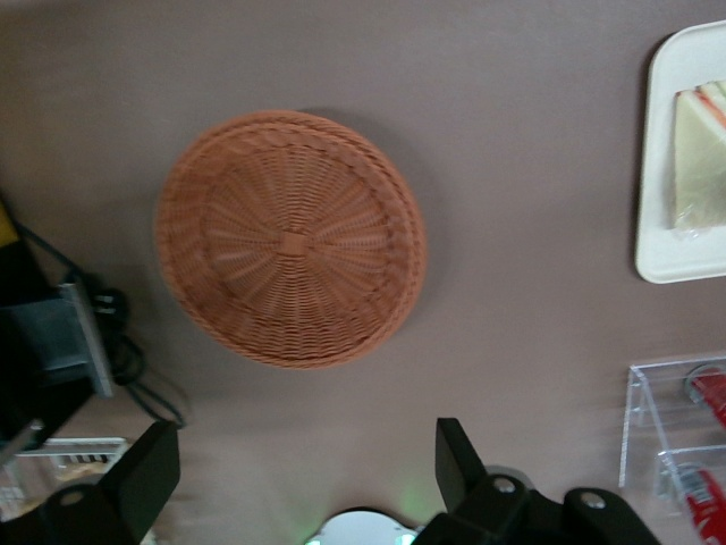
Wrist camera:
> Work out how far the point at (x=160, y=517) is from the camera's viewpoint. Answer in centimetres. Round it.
75 centimetres.
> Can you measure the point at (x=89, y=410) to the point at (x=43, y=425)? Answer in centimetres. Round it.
14 centimetres.
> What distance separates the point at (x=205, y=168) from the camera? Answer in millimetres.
464 millimetres.
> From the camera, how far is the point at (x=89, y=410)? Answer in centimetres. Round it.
66 centimetres.
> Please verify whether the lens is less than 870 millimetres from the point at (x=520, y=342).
Yes.
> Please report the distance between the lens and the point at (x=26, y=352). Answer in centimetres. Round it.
52 centimetres.
